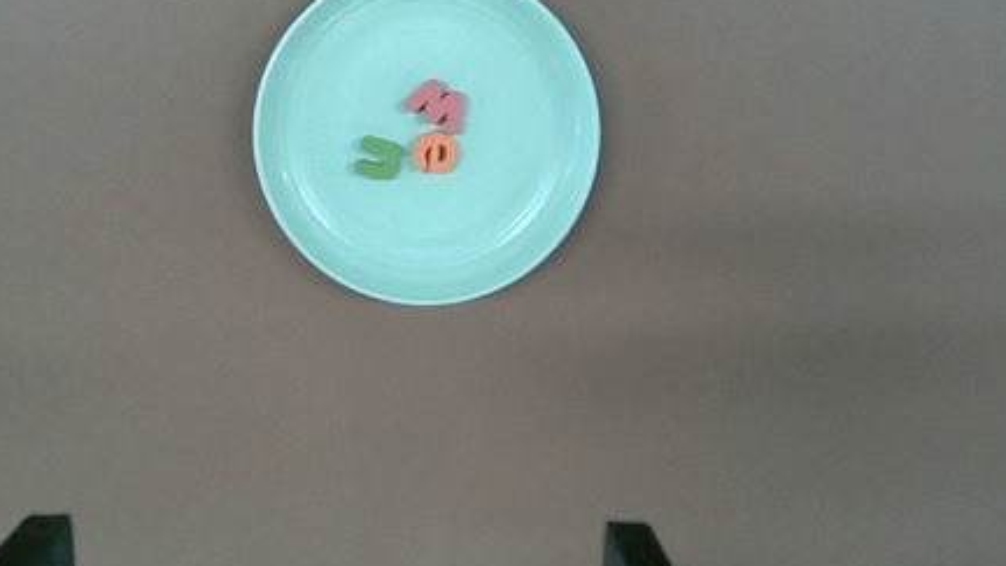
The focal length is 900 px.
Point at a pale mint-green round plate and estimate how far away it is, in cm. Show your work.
Position in the image: (418, 238)
Endpoints: (254, 132), (599, 132)
Size in pixels = 599 - 254 = 345 px
Actual size: about 19.9 cm
Distance = focal length * actual size / size in pixels = 900 * 19.9 / 345 = 51.9 cm
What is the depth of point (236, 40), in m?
0.534
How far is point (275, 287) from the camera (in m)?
0.564
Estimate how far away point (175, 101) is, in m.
0.541
